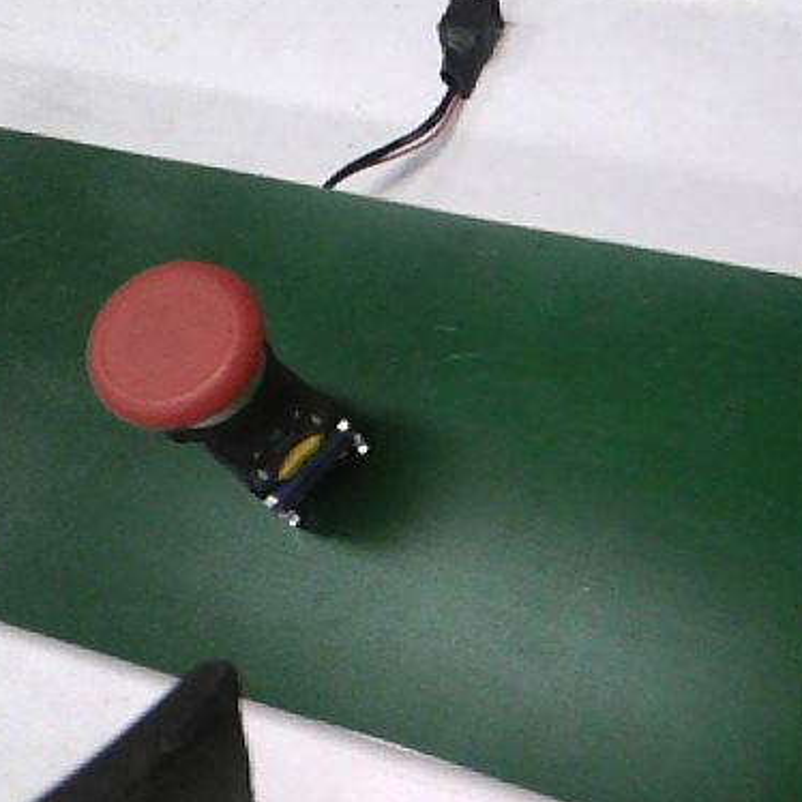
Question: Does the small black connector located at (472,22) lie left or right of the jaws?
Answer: Left.

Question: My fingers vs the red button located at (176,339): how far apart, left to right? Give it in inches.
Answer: Left by 2.9 inches.

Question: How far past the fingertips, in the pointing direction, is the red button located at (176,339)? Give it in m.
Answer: Approximately 0.111 metres.

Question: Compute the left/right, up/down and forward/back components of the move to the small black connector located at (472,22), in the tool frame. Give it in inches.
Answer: Left by 0.9 inches, up by 3.1 inches, forward by 13.3 inches.

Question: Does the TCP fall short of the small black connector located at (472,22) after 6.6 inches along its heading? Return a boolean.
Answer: True

